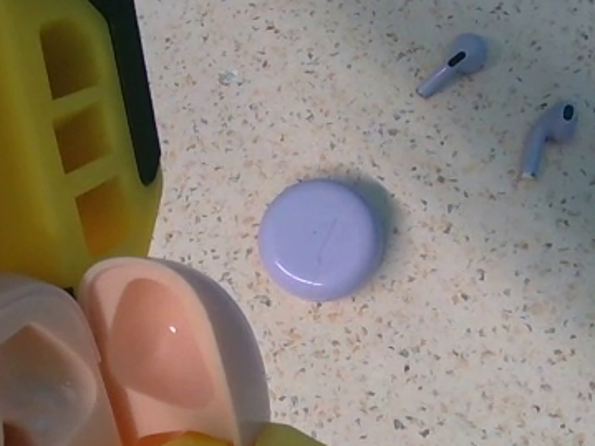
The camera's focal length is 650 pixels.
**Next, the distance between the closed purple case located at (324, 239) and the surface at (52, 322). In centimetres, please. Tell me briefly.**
About 17.7 centimetres apart.

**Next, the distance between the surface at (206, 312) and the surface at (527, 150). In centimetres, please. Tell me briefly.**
About 21.1 centimetres apart.

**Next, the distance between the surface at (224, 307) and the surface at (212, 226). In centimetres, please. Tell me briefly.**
About 20.1 centimetres apart.

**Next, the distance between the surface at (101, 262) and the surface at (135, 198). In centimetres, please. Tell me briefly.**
About 1.8 centimetres apart.

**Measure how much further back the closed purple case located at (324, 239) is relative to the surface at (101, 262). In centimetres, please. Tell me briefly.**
The closed purple case located at (324, 239) is 16.5 centimetres farther back.

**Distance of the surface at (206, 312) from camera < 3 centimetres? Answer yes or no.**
No

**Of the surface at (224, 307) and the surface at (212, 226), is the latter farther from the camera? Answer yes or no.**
Yes

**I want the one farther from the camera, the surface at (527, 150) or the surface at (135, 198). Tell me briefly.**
The surface at (527, 150) is further away.

